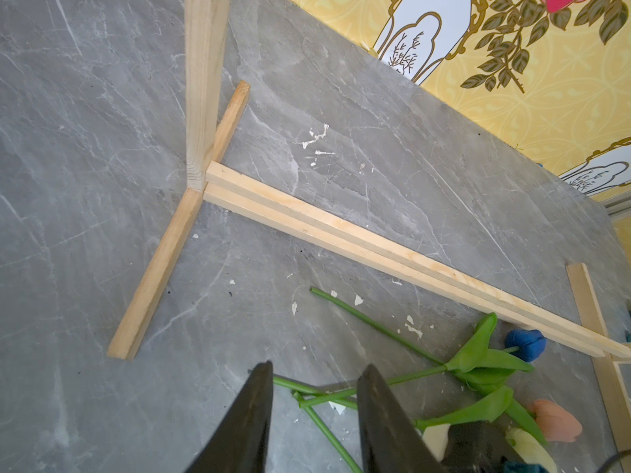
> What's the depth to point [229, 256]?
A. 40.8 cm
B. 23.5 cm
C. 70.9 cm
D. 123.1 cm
B
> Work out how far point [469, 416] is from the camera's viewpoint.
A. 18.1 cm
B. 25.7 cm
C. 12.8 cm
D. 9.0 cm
B
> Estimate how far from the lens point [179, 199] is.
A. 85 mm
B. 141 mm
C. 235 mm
C
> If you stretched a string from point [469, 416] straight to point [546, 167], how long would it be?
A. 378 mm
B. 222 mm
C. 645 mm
C
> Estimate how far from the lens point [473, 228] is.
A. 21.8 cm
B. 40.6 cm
B
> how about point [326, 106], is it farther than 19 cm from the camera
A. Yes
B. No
A
